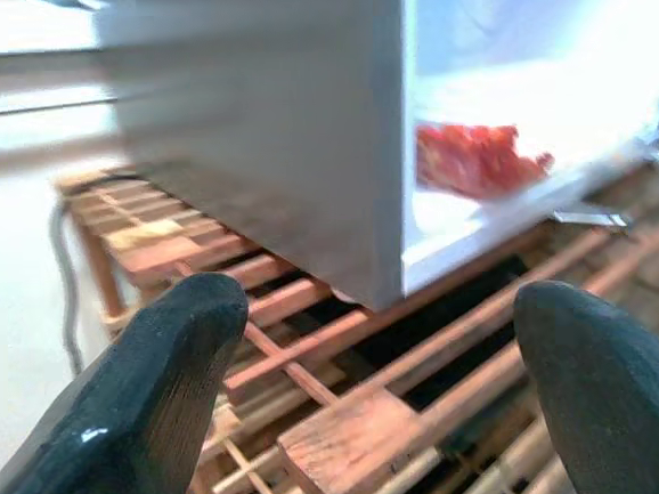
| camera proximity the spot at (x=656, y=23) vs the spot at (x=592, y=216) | spot at (x=592, y=216) |
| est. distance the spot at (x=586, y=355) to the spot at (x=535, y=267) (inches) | 10 |
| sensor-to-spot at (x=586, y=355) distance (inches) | 3 |
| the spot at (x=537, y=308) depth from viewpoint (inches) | 3 |
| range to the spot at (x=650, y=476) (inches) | 2 |
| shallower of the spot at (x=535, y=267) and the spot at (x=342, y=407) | spot at (x=342, y=407) |
